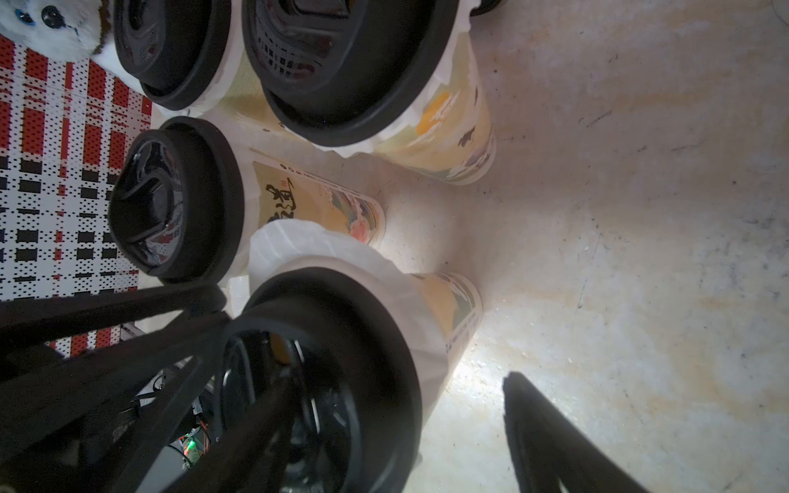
Move the jaws to point at the black lid near x=171, y=35: how far each way? Measure in inches. No need to be exact.
left 5, then up 4
In gripper-forward terms, how far away is the black lid near x=171, y=35 from the tips? Measure in inches. No need to be exact. Just the number.
4
